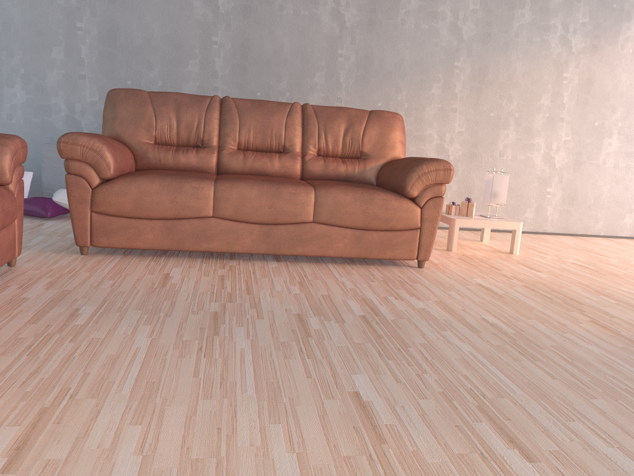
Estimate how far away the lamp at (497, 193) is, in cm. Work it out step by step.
Opposite edges: (501, 169), (495, 218)
Actual size ≈ 37.8 cm
Apparent size = √((501 - 495)² + (218 - 169)²) = 49 px
Focal length ≈ 550 px
Distance from the camera = focal length · actual size / apparent size = 550 · 37.8 / 49 = 424.3 cm
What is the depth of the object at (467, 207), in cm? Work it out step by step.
Opposite edges: (467, 197), (467, 216)
Actual size ≈ 14.7 cm
Apparent size = 216 - 197 = 19 px
Distance from the camera = focal length · actual size / apparent size = 550 · 14.7 / 19 = 425.5 cm
